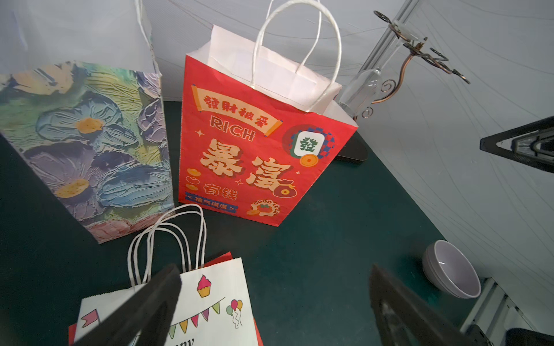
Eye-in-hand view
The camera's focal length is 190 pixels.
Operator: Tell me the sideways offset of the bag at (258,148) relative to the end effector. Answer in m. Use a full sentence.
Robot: The sideways correction needed to align the end effector with the bag at (258,148) is 0.021 metres to the left.
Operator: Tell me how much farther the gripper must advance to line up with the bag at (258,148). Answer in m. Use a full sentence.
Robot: Along where the gripper points, the separation between its tips and the bag at (258,148) is 0.186 metres.
